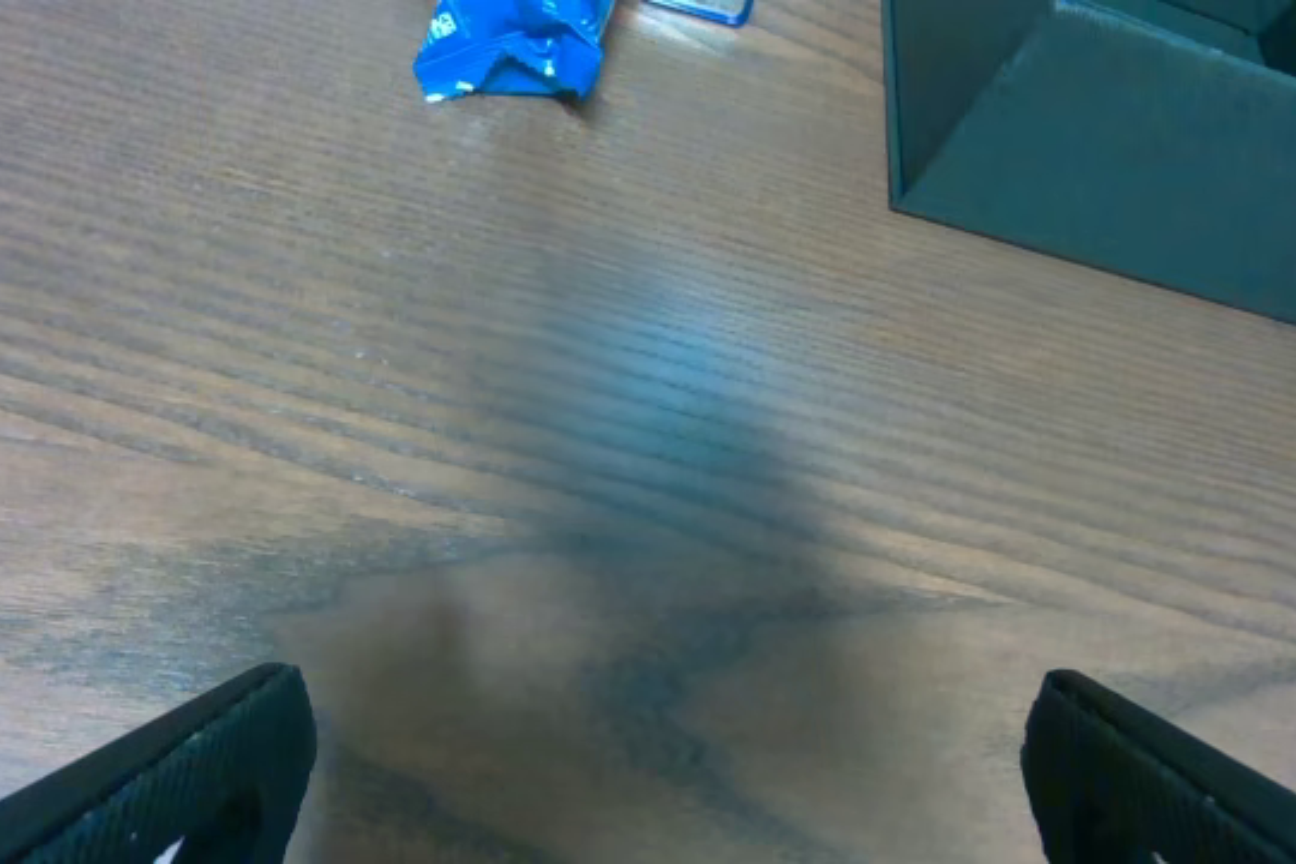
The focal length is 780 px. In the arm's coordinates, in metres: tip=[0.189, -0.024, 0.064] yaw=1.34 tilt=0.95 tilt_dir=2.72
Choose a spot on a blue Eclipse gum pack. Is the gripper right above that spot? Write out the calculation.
Blue Eclipse gum pack: at (505, 46)
Where the gripper would land: (560, 756)
Gap right in the picture ≈ -0.032 m
Gap up in the picture ≈ 0.192 m
Picture right, in the arm's axes = (cos(yaw), sin(yaw)) = (cos(1.34), sin(1.34)) = (0.229, 0.973)
Picture up, in the arm's axes = (-sin(yaw), cos(yaw)) = (-0.973, 0.229)
Move = gap right × picture right + gap up × picture up = -0.032 × (0.229, 0.973) + 0.192 × (-0.973, 0.229) = (-0.194, 0.013) m
Target = tip + move = (0.189, -0.024) + (-0.194, 0.013) = (-0.005, -0.011) m
Distance to move = √((-0.194)² + 0.013²) = 0.194 m
Lined up (within 0.02 m)? 0.194 ≥ 0.02, so no
